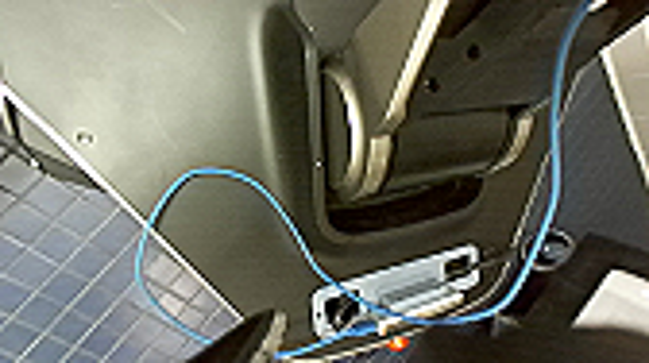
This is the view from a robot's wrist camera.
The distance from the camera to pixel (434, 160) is 0.283 metres.
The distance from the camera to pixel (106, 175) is 0.267 metres.
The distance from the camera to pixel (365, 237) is 0.334 metres.
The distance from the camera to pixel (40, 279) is 0.538 metres.
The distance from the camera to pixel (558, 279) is 0.840 metres.
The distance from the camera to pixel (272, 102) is 0.306 metres.
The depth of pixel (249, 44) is 0.300 metres.
